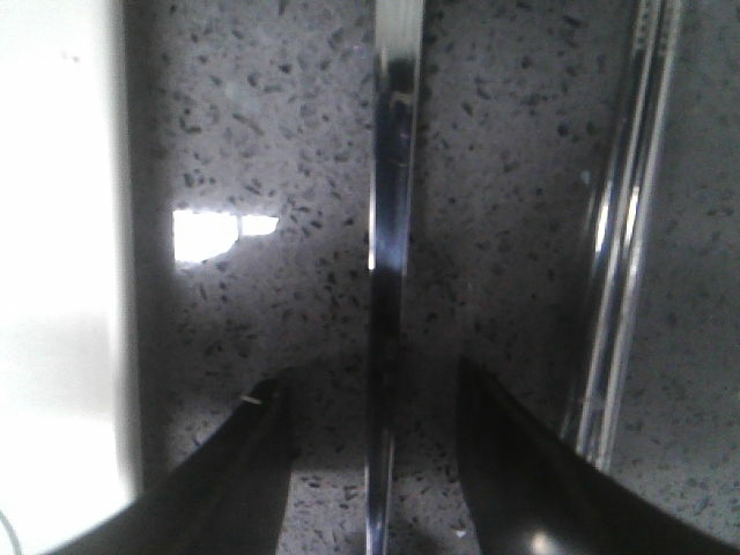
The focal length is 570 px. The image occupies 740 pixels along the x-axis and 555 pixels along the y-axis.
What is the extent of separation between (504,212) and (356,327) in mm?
38

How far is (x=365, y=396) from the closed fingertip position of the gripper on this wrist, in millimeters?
8

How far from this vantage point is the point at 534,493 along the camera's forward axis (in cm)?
7.3

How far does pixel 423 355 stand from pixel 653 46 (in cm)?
7.4

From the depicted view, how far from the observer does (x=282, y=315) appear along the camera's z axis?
118 mm

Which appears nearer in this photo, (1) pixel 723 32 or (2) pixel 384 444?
(1) pixel 723 32

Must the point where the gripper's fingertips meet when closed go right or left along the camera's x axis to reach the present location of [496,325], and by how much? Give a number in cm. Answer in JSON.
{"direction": "right", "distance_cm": 2.4}

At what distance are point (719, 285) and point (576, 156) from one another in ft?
0.139

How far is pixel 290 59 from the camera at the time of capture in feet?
0.341

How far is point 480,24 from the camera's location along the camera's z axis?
0.339 feet

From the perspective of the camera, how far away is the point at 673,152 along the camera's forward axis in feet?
0.365

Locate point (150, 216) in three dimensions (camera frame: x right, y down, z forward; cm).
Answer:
(-4.2, -0.9, 11.0)

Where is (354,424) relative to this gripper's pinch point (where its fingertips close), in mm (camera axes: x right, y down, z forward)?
(-6, 3, 9)

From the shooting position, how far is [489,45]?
0.343 ft

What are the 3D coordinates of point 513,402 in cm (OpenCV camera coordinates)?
(2.6, 2.4, 9.9)

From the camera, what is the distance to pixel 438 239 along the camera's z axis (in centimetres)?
11.4

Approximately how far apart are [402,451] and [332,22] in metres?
0.090

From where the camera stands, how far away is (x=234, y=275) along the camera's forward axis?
0.115 m

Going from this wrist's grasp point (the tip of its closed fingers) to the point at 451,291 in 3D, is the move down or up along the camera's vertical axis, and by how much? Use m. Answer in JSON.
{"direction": "up", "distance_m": 0.026}

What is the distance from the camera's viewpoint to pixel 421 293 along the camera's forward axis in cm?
11.7

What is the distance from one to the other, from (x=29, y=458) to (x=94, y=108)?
0.076m

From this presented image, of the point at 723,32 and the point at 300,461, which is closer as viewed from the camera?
the point at 723,32

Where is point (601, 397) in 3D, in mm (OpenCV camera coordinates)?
(52, 29, 126)

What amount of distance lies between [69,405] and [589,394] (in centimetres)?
11.1
